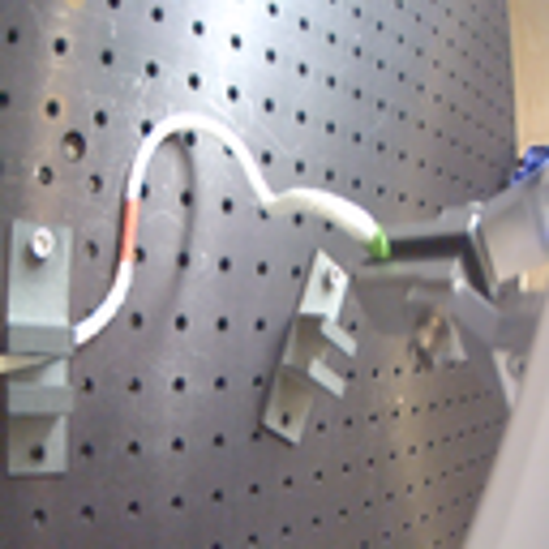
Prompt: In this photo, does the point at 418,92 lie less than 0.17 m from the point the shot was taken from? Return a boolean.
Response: False

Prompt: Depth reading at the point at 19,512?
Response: It's about 0.181 m away.

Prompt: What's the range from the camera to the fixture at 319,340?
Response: I'd say 0.257 m.

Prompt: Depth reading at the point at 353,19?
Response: About 0.307 m.

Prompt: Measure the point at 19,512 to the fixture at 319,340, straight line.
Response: 0.175 m

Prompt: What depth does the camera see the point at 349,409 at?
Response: 0.302 m from the camera.

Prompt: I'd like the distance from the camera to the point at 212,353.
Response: 0.243 m, roughly.

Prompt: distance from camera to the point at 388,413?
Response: It's about 0.325 m away.

